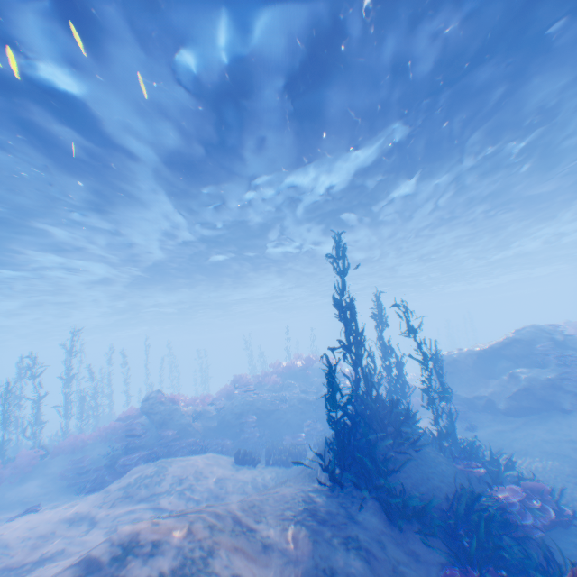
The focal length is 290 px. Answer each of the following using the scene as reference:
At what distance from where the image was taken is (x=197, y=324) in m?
57.5

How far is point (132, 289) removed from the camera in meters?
28.0

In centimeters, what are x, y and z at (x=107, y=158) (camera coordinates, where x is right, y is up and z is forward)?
(-671, 483, 1070)

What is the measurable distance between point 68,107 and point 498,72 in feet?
43.7

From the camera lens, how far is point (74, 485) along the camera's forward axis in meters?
13.3

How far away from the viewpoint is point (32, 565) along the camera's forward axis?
6684mm

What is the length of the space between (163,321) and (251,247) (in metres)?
34.4

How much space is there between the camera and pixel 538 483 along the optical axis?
26.7ft

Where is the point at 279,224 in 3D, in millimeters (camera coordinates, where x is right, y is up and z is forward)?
(-533, 4008, 17938)

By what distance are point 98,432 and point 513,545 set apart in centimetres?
1807

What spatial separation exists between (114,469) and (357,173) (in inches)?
671

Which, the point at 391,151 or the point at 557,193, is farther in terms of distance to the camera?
the point at 557,193

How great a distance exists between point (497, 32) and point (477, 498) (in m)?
12.0

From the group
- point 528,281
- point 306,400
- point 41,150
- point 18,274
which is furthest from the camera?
point 528,281

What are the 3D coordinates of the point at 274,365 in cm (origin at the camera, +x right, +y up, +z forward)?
(-110, -609, 2278)

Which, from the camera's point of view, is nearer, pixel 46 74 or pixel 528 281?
pixel 46 74

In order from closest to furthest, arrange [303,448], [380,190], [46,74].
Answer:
[46,74] < [303,448] < [380,190]

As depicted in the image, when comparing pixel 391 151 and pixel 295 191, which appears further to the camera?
pixel 295 191

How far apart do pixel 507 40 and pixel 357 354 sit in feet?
33.0

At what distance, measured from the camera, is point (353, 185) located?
1465 centimetres

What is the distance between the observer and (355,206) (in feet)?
55.7

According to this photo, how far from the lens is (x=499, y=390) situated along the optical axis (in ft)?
45.3

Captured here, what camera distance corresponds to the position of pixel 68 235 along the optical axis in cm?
1602
